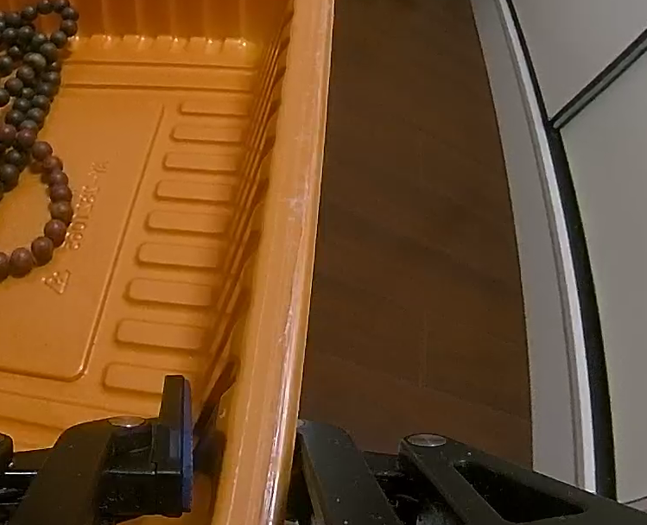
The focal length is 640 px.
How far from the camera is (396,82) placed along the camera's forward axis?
1453mm

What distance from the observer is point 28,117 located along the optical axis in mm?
230

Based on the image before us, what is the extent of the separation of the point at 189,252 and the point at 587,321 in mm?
1099

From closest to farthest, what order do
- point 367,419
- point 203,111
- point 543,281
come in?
1. point 203,111
2. point 367,419
3. point 543,281

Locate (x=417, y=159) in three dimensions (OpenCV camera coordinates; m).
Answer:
(0.203, -0.215, 1.349)

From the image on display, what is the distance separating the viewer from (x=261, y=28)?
269 millimetres

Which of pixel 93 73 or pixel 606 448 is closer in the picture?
pixel 93 73

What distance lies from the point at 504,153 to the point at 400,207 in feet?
1.458

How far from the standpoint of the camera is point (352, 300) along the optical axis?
1079mm

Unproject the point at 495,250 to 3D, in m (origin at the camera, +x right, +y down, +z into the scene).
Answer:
(0.367, -0.022, 1.341)

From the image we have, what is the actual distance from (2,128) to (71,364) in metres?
0.097

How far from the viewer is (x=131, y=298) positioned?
19.8 cm

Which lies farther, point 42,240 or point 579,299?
point 579,299

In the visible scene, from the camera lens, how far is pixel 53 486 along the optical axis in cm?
7.1

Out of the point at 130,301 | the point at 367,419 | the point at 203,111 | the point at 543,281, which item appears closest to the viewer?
the point at 130,301

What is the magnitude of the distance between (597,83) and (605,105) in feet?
0.190

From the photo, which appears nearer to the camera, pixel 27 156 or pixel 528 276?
pixel 27 156

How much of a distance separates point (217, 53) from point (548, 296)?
3.635 feet

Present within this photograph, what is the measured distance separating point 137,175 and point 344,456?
16.6 centimetres

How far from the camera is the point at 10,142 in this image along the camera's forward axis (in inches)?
8.52

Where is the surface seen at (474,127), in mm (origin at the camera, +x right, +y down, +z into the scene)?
(377, -323, 1531)

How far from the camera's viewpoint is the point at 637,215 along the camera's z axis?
1120mm

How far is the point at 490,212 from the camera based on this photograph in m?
1.395
